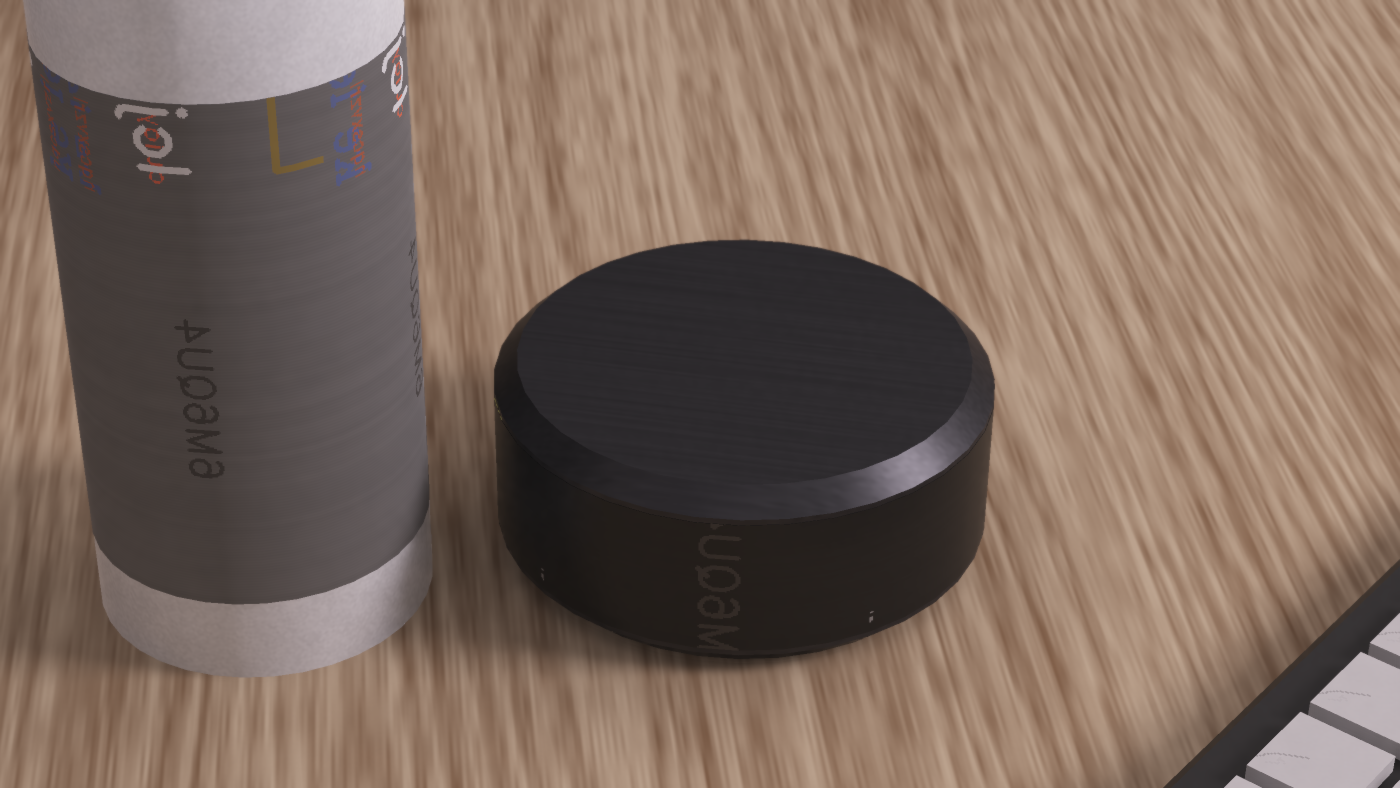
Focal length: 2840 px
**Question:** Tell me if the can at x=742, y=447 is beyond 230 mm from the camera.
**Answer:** yes

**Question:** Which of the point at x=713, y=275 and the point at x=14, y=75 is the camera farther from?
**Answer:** the point at x=14, y=75

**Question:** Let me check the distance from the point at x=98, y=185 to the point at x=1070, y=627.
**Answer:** around 176 mm

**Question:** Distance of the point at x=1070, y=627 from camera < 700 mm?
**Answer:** yes

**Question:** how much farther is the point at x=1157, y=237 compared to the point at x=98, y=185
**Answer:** around 167 mm

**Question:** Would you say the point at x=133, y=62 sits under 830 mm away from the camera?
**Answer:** yes

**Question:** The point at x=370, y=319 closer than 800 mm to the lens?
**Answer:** yes

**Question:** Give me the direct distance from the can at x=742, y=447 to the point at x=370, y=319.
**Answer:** around 64 mm

